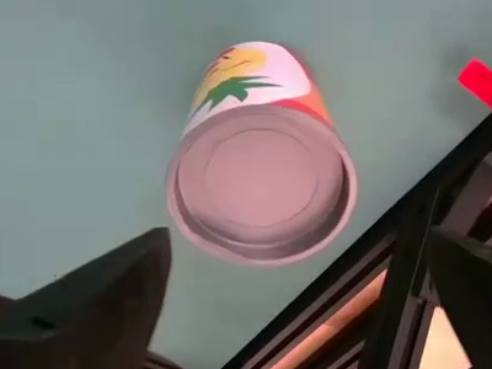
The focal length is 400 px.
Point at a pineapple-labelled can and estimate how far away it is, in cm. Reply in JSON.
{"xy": [257, 158], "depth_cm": 14.8}
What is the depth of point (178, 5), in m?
0.189
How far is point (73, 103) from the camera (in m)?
0.215
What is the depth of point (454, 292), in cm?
9.2
